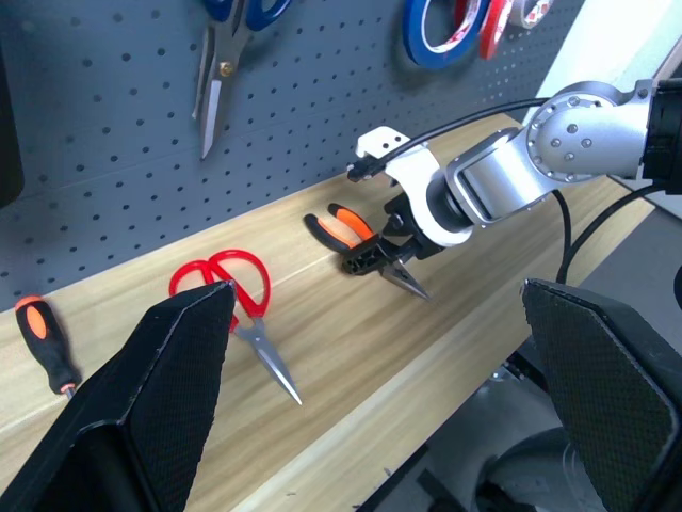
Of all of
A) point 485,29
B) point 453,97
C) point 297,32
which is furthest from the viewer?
point 453,97

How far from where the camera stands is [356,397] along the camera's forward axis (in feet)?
1.123

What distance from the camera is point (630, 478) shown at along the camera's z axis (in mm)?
66

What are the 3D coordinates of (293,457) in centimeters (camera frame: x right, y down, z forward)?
(-3.4, 14.6, 30.4)

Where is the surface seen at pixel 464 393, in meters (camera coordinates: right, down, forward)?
(0.108, 0.118, 0.363)

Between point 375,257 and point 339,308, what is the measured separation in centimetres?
5.9

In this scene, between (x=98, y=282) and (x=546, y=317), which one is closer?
(x=546, y=317)

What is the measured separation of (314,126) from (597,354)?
1.327ft

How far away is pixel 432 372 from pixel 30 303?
0.334 meters

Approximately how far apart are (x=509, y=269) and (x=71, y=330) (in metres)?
0.431

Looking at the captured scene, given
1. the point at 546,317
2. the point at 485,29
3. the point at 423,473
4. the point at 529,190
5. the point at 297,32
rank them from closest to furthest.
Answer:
1. the point at 546,317
2. the point at 529,190
3. the point at 297,32
4. the point at 485,29
5. the point at 423,473

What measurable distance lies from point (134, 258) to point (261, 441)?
21.1 centimetres

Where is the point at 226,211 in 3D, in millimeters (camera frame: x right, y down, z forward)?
(-119, -48, 438)

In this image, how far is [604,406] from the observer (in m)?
0.072

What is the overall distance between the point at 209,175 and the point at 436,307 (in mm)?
253

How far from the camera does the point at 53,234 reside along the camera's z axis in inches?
12.81

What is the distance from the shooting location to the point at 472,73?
1.903 feet

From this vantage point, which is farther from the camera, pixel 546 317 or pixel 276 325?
pixel 276 325

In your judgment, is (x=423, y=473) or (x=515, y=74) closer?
(x=515, y=74)

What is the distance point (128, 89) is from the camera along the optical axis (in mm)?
287

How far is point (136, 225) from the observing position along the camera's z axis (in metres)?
0.372

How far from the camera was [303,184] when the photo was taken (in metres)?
0.492

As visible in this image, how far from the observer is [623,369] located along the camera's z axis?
67 mm
